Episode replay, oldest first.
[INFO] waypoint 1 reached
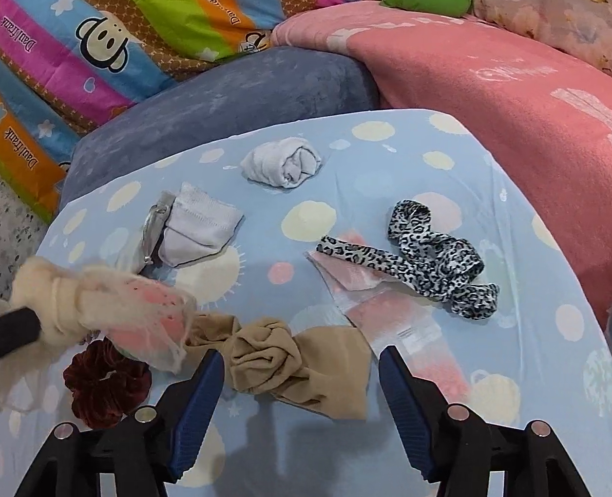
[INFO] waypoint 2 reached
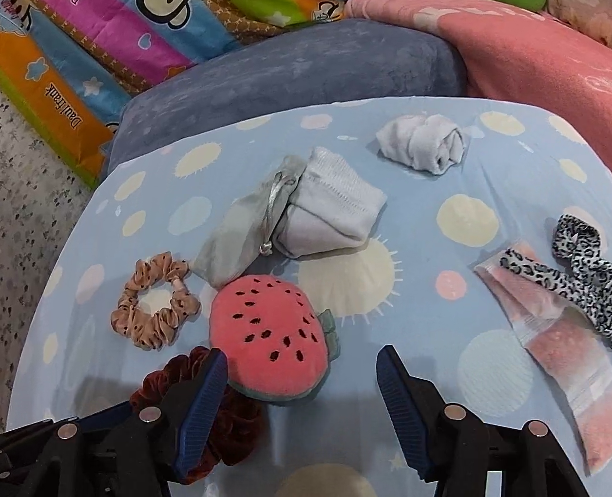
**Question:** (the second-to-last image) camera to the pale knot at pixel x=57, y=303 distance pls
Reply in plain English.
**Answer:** Its depth is about 4.1in.

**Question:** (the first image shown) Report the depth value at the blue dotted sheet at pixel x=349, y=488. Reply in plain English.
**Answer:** Its depth is about 4.8in.

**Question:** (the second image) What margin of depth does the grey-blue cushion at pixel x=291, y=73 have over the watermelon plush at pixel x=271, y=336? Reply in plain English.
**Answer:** Looks like 12.7in.

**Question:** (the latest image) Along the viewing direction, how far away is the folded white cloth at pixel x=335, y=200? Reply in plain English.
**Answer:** Somewhere near 6.9in.

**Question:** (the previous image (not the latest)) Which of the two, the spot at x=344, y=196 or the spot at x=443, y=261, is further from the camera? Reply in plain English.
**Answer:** The spot at x=344, y=196 is further away.

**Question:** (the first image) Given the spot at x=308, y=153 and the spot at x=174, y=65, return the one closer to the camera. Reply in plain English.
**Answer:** The spot at x=308, y=153 is the nearer one.

